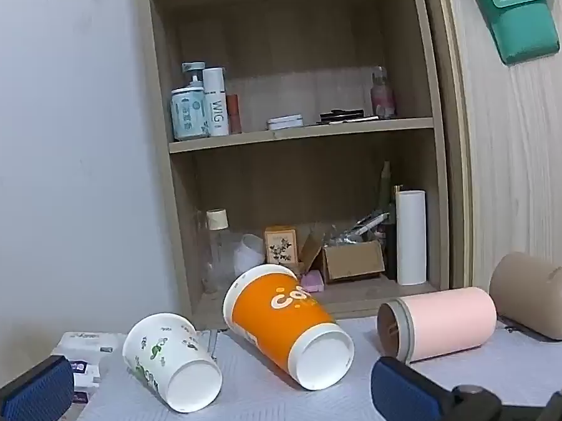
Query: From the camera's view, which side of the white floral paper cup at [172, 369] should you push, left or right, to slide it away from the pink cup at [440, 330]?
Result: right
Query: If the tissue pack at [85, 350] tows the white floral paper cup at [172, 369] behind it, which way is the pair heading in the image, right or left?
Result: left
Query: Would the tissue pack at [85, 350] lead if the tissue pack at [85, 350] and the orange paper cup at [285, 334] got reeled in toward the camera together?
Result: no
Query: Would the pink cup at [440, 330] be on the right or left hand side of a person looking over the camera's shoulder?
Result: right
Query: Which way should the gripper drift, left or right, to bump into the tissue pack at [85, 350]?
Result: left
